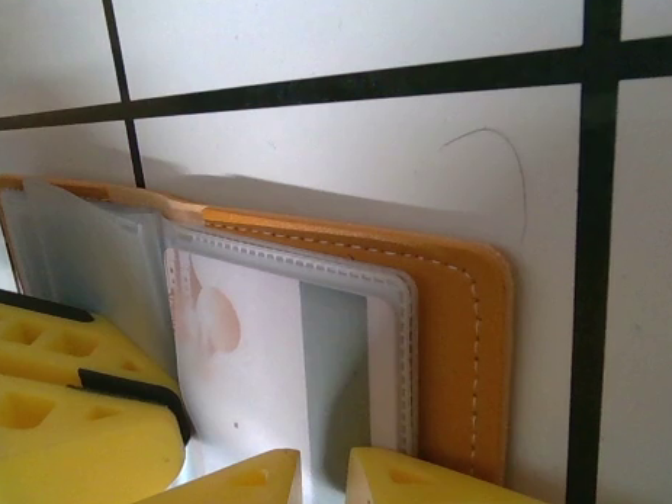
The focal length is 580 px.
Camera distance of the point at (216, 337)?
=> 4.3 inches
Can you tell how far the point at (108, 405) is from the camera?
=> 4.3 inches
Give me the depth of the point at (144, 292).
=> 5.0 inches
